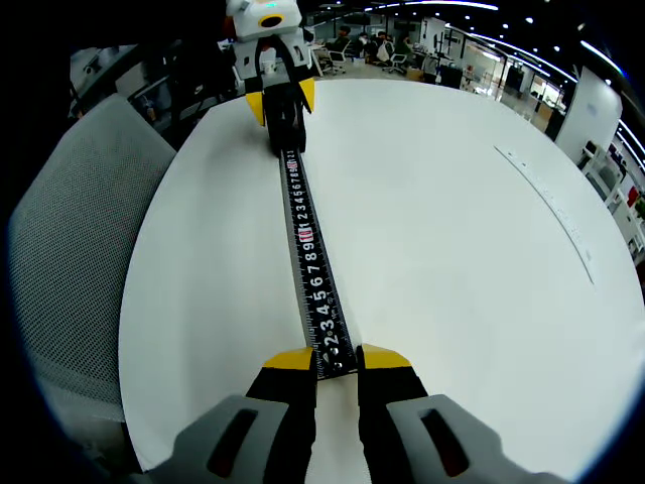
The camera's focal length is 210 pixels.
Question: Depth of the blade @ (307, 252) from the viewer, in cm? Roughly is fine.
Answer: 16 centimetres

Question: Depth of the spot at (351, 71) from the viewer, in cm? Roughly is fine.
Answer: 327 centimetres

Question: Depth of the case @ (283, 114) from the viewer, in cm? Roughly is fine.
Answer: 21 centimetres

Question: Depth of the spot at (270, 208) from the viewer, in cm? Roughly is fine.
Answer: 20 centimetres

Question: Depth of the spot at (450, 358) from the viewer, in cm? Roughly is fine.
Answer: 12 centimetres

